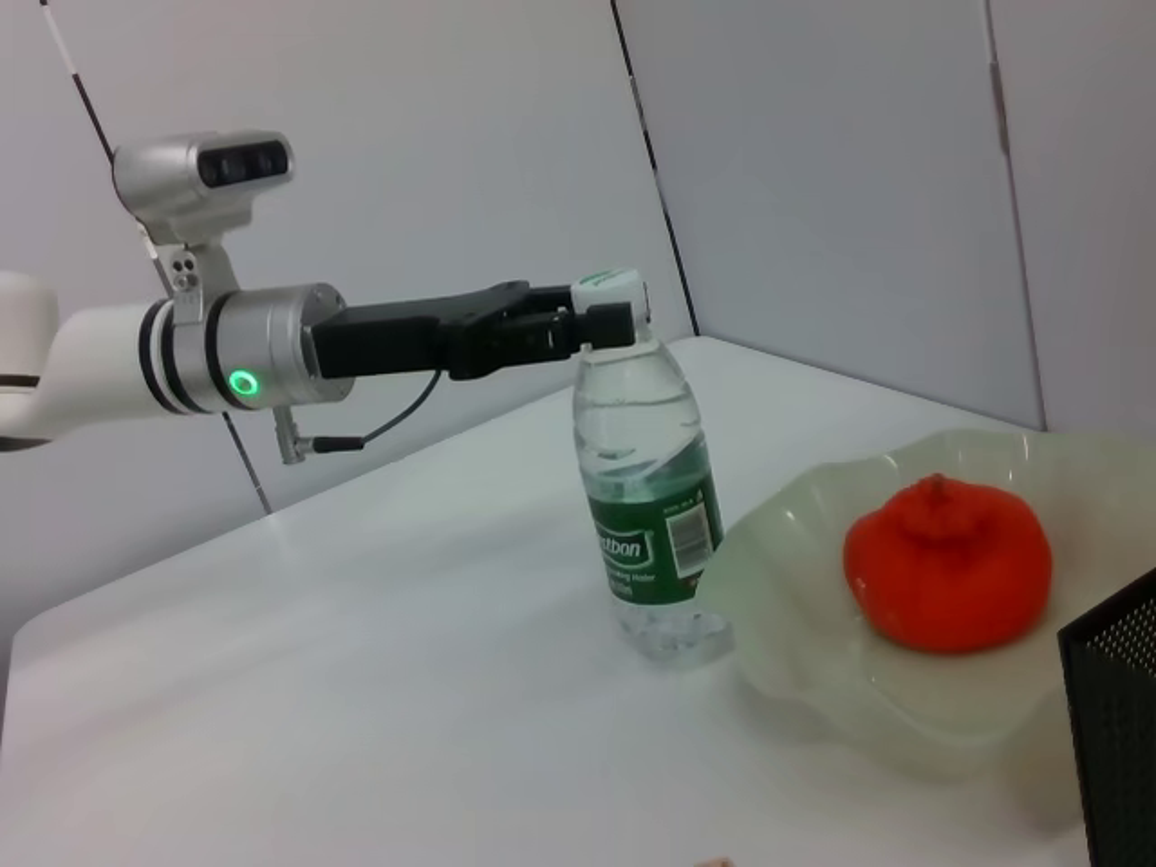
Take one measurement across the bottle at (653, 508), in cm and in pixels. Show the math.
Actual size ≈ 18.8 cm
Opposite edges: (603, 271), (686, 660)
Apparent size = √((686 − 603)² + (660 − 271)²) = 398 px
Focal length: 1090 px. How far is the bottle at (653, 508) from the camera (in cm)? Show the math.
Distance = focal length × actual size ÷ apparent size = 1090 × 18.8 ÷ 398 = 51.5 cm
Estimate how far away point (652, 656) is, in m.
0.54
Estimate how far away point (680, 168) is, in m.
0.90
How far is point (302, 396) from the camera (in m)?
0.50
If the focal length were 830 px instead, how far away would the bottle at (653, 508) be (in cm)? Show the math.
Distance = focal length × actual size ÷ apparent size = 830 × 18.8 ÷ 398 = 39.2 cm
